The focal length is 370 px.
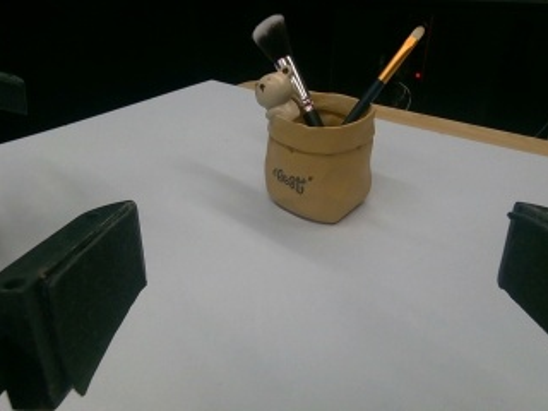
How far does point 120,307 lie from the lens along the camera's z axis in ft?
0.276

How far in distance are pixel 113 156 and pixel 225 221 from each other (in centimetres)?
18.6

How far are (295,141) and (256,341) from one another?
0.426 ft

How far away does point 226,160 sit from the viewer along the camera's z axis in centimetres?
38.3

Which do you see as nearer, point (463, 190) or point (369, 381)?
point (369, 381)

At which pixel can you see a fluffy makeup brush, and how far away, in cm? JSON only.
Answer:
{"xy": [286, 59], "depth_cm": 26.0}

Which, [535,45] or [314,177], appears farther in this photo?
[535,45]

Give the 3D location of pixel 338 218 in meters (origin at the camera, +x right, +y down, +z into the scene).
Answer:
(0.048, 0.010, 0.275)

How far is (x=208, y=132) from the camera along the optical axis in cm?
44.7

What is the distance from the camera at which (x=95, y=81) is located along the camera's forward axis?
1168 mm

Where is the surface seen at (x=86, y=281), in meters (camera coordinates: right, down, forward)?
(-0.035, 0.014, 0.072)

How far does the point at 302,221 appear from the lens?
28.5 cm

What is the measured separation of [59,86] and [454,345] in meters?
1.233

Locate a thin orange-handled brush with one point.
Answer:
(386, 72)

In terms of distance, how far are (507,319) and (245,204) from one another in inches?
7.85

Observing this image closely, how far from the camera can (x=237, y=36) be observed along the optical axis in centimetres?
148.0

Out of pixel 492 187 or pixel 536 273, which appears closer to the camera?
pixel 536 273

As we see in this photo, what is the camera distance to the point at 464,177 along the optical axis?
1.059 ft

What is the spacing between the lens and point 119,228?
8.3 centimetres
